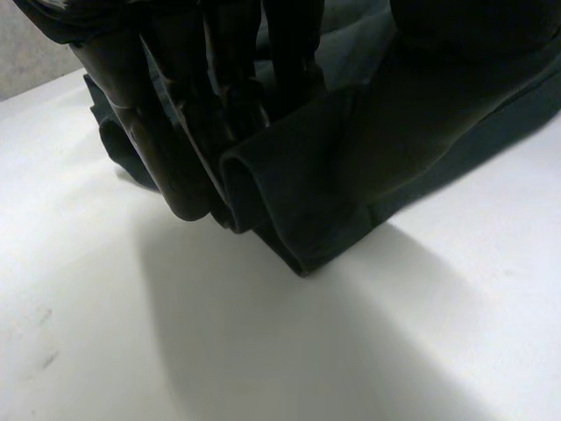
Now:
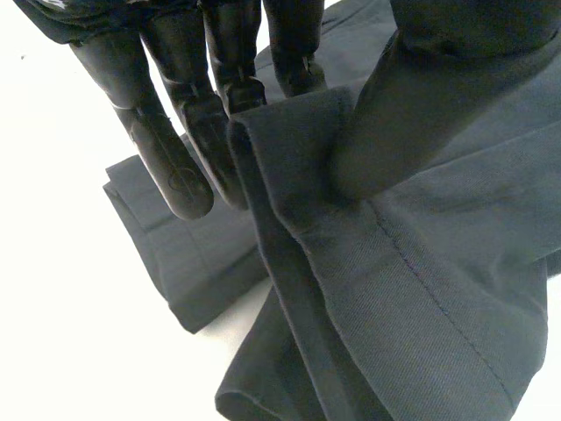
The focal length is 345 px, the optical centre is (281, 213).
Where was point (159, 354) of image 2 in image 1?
[109, 318]
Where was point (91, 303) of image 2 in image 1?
[45, 253]
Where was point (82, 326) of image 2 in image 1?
[28, 278]
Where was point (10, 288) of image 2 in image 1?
out of view
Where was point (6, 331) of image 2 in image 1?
out of view
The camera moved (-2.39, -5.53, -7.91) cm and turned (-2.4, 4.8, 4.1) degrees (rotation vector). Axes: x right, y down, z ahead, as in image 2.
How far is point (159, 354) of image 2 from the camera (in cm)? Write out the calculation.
Match in image 1: (109, 318)
Lens distortion: small
Without the rotation = (109, 318) rotated by (2.4, -4.8, -4.1) degrees = (82, 320)
Parallax in x = 82 − 159 = -77 px
Pixels from centre = 82 − 281 = -199 px
Depth = (focal length × move right − pixels from centre × move ahead) ÷ parallax = (345 × (-2.39) − (-199) × (-7.91)) ÷ (-77) = (-824.55 − 1574.09) ÷ (-77) = -2398.64 ÷ (-77) = 31.2 cm
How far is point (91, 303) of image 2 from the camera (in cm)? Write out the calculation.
Match in image 1: (45, 253)
Lens distortion: small
Without the rotation = (45, 253) rotated by (2.4, -4.8, -4.1) degrees = (5, 259)
Parallax in x = 5 − 91 = -86 px
Pixels from centre = 5 − 281 = -276 px
Depth = (focal length × move right − pixels from centre × move ahead) ÷ parallax = (345 × (-2.39) − (-276) × (-7.91)) ÷ (-86) = (-824.55 − 2183.16) ÷ (-86) = -3007.71 ÷ (-86) = 35.0 cm
